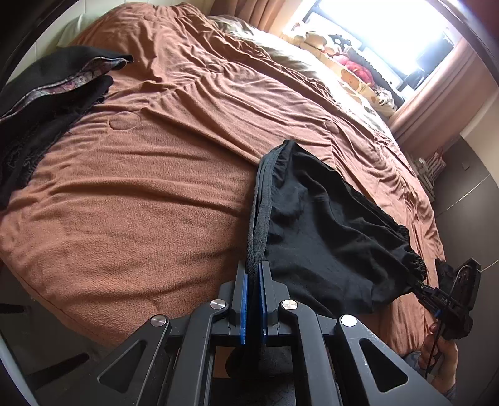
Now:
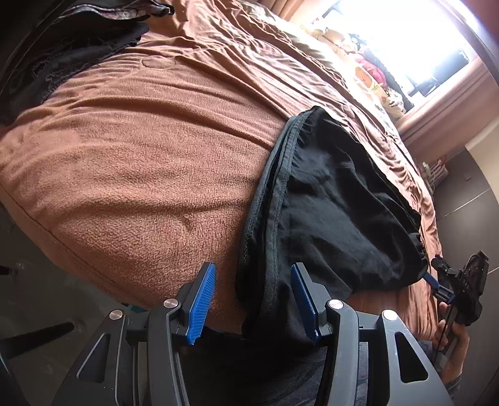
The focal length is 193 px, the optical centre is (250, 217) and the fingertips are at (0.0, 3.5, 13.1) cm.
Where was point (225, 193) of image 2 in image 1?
[184, 274]
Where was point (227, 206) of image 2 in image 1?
[187, 285]
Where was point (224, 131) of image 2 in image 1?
[184, 203]
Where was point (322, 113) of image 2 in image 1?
[293, 147]
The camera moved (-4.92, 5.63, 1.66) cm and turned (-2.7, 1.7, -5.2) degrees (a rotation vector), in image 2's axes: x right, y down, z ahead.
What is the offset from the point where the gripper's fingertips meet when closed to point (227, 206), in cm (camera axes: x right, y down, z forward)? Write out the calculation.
In image 1: (187, 285)
Lens distortion: too large to triangulate
Depth ≈ 14.4 cm
Right of the camera = (x - centre x) * depth / focal length = (227 - 250) * 14.4 / 193 = -1.7 cm
Down from the camera = (y - centre y) * depth / focal length = (206 - 217) * 14.4 / 193 = -0.8 cm
From the fingertips = (right, down, depth) - fingertips = (-1.7, -0.8, 14.4) - (0.0, 3.5, 13.1) = (-1.7, -4.3, 1.3) cm
Would the fingertips close on that exact spot? no
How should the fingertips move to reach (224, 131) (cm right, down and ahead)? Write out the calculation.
In image 1: (184, 203)
Lens distortion: too large to triangulate
Depth ≈ 18.3 cm
Right of the camera ≈ -2.8 cm
Down from the camera ≈ -8.8 cm
From the fingertips = (right, down, depth) - fingertips = (-2.8, -8.8, 18.3) - (0.0, 3.5, 13.1) = (-2.8, -12.3, 5.2) cm
Would the fingertips close on that exact spot? no
